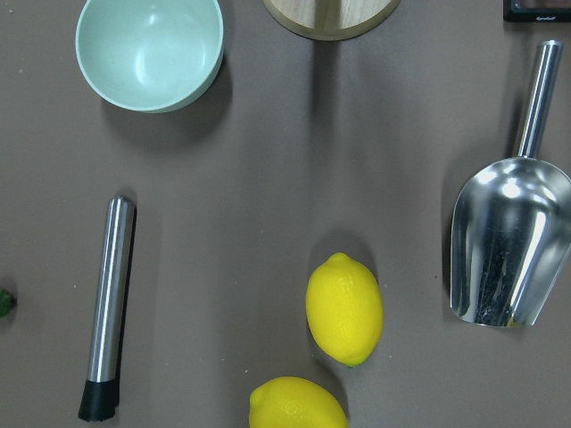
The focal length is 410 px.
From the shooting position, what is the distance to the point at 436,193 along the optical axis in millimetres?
380

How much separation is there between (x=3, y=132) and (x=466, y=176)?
0.467 meters

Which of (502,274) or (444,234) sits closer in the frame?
(502,274)

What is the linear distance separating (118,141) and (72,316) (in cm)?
18.1

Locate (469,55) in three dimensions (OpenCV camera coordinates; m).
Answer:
(0.171, -0.146, 0.384)

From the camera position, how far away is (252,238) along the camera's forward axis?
396 millimetres

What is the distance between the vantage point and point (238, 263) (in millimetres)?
395

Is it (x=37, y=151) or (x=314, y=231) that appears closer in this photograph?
(x=314, y=231)

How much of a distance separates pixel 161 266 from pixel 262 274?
10.1 cm

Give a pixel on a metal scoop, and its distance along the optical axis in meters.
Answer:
[508,249], 0.343 meters

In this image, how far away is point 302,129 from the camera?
39.7 cm

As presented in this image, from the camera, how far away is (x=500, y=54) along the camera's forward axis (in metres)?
0.380

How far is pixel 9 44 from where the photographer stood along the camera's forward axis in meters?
0.435

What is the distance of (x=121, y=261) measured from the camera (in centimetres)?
39.1

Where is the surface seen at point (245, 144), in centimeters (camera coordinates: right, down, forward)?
(-4.0, -6.6, 40.2)

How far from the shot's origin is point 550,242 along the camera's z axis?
0.335 metres

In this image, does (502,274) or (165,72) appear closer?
(502,274)

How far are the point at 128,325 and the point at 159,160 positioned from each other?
0.165 m
